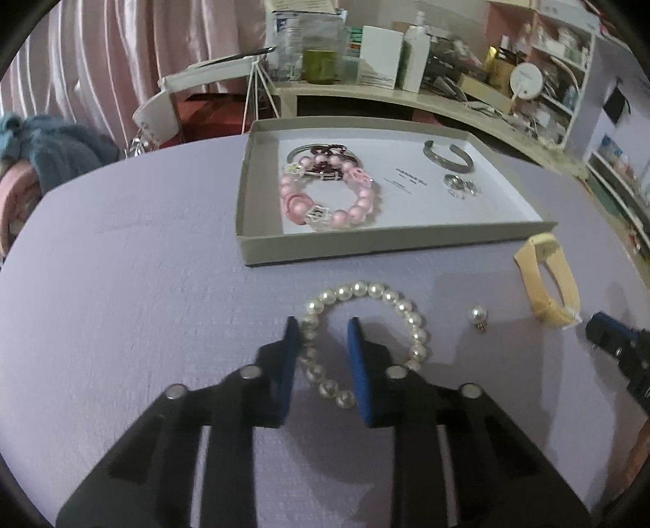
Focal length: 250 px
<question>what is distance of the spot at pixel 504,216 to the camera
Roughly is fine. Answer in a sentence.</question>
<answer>It's 206 millimetres away.</answer>
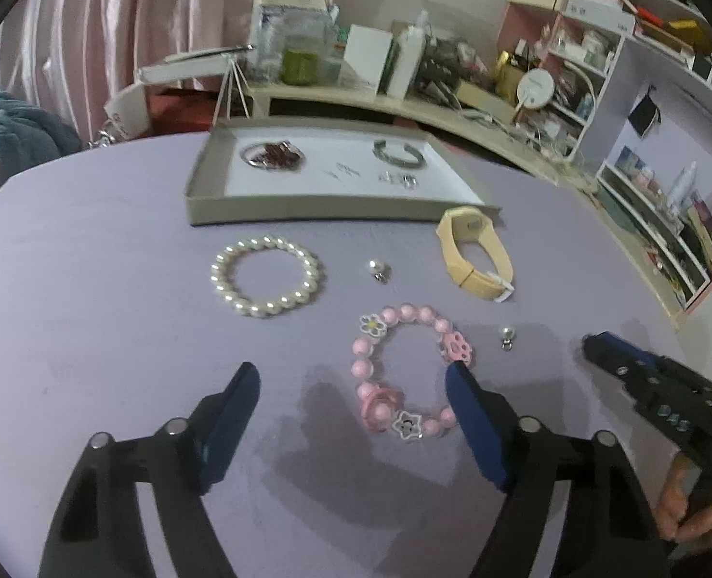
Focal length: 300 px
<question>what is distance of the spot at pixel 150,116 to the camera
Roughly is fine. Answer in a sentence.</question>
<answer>It's 447 millimetres away.</answer>
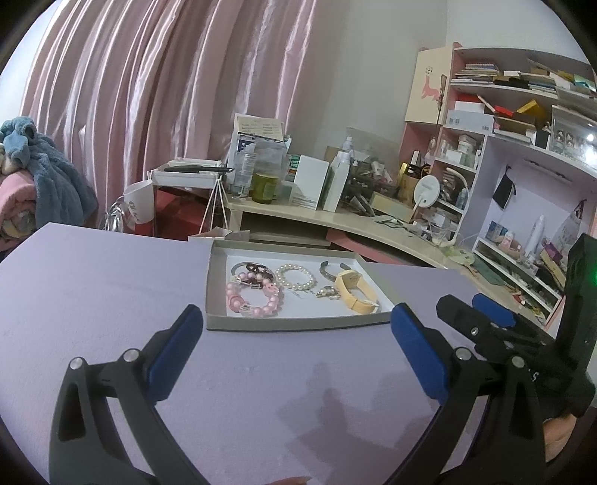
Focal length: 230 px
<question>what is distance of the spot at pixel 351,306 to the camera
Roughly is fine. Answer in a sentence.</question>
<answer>It's 342 millimetres away.</answer>
